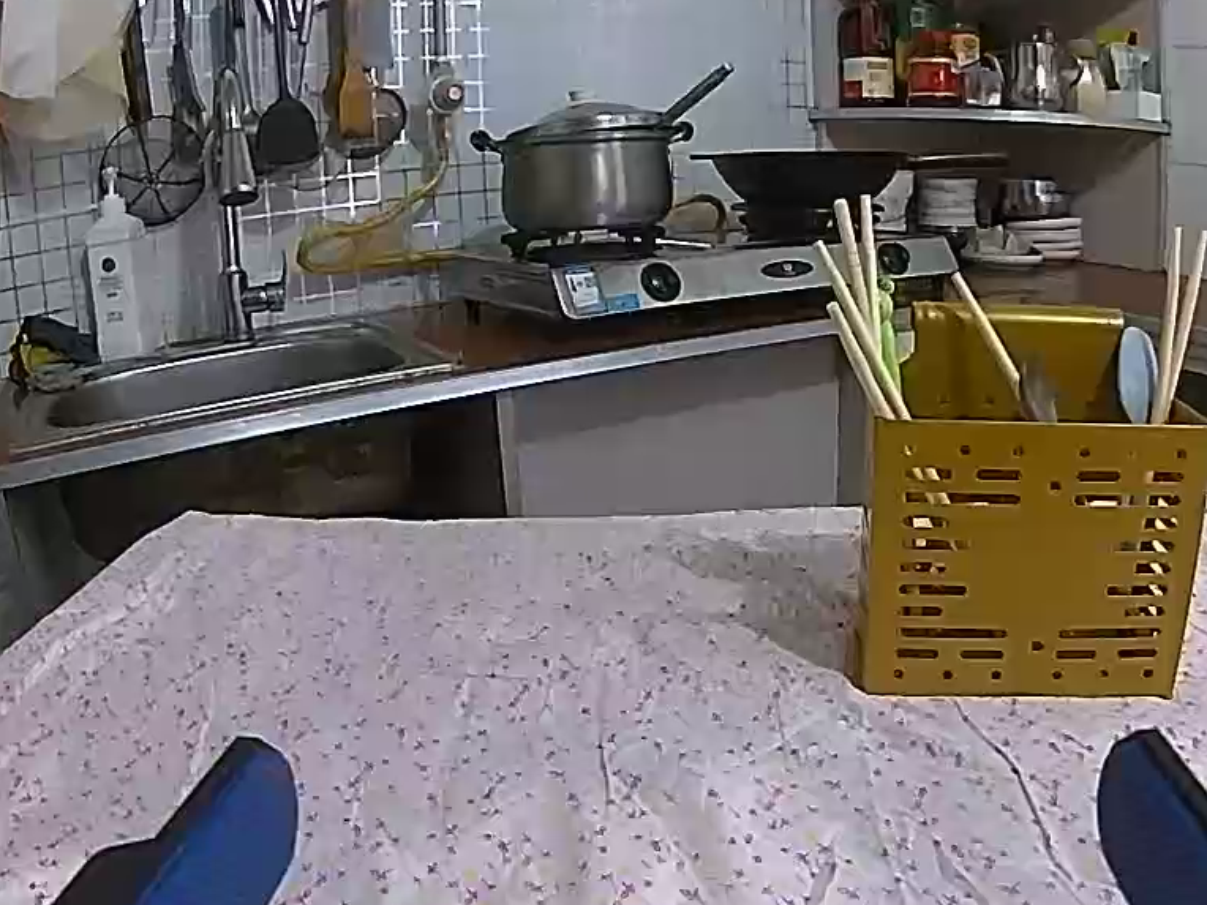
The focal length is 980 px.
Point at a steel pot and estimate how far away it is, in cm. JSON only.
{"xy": [599, 161], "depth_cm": 127.7}
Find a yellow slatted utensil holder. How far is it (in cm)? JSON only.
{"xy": [1029, 553], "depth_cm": 40.3}
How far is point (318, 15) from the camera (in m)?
1.325
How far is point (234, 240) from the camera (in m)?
1.268
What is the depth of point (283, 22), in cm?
127.9
